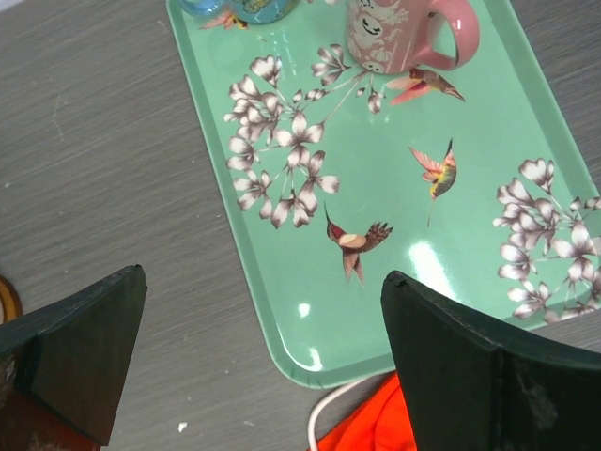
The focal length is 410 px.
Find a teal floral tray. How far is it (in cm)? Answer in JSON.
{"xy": [477, 282], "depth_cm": 35.6}
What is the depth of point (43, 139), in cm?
44.7
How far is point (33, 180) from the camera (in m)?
0.44
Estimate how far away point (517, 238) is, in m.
0.35
